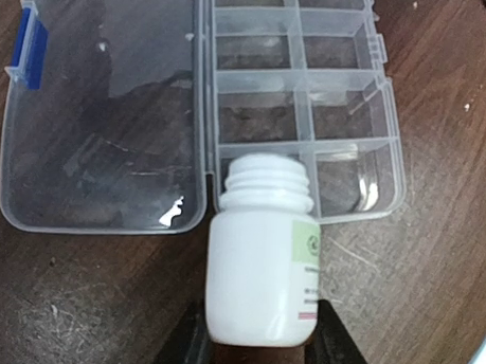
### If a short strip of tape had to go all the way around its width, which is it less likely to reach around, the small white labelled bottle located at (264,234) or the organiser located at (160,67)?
the organiser

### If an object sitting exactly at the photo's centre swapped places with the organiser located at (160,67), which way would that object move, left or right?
left

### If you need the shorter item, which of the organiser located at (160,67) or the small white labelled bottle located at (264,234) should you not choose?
the organiser

